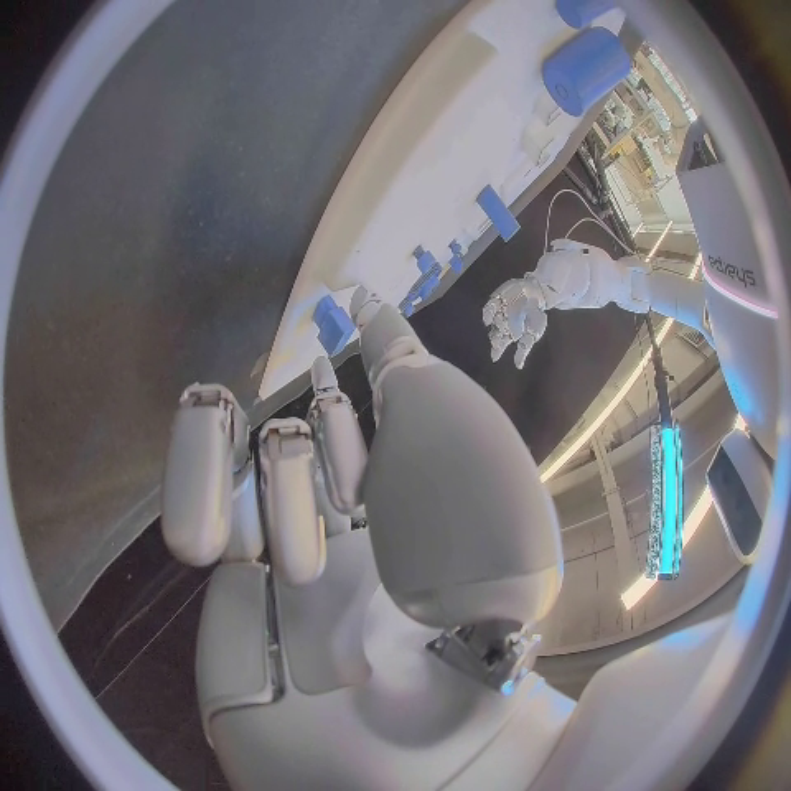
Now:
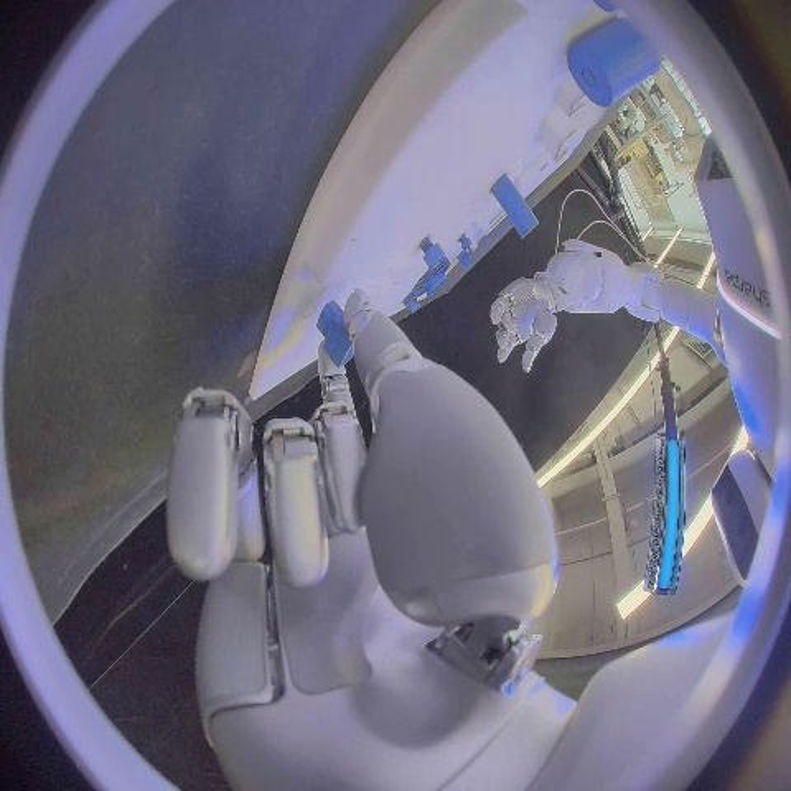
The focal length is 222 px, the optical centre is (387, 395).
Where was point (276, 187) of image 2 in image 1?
[293, 208]
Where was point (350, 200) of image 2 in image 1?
[354, 219]
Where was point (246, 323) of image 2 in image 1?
[261, 326]
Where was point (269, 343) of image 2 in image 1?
[279, 345]
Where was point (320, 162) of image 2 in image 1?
[329, 187]
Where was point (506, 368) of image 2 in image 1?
[500, 366]
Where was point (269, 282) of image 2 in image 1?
[282, 289]
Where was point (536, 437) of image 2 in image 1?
[532, 435]
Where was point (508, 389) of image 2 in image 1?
[504, 389]
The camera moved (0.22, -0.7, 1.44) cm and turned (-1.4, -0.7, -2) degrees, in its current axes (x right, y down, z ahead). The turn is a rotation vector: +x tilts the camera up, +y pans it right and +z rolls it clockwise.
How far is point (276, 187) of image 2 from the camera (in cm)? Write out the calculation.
Match in image 1: (293, 208)
Lens distortion: too large to triangulate
Depth ≈ 5.2 cm
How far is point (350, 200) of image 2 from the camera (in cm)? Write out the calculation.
Match in image 1: (354, 219)
Lens distortion: too large to triangulate
Depth ≈ 6.3 cm
